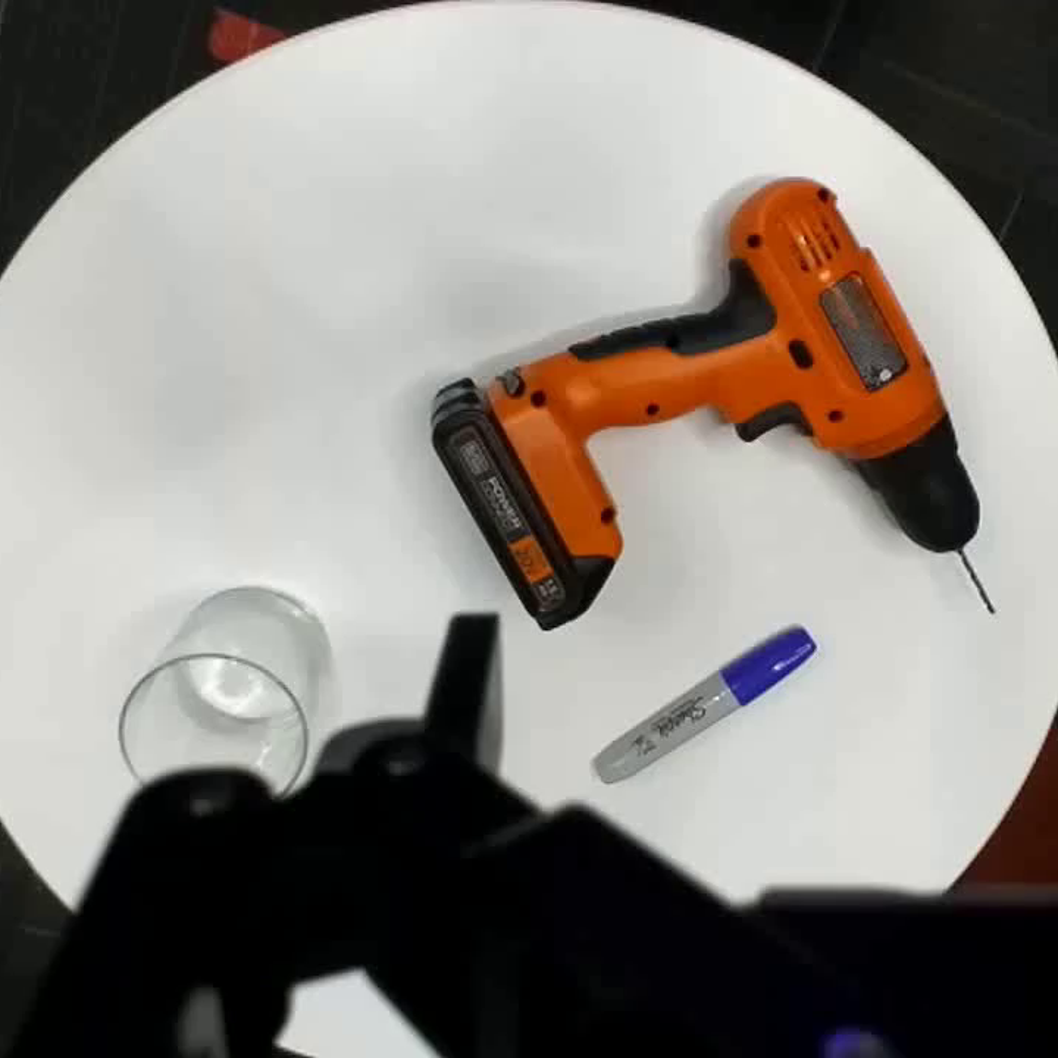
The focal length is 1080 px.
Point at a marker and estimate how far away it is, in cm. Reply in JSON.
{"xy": [703, 707], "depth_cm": 56.7}
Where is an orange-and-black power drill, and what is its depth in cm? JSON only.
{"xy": [695, 368], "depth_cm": 48.6}
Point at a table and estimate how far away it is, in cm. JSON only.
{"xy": [121, 382], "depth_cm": 51.0}
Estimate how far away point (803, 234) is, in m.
0.471
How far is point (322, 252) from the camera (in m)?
0.499
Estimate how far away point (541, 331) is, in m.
0.518
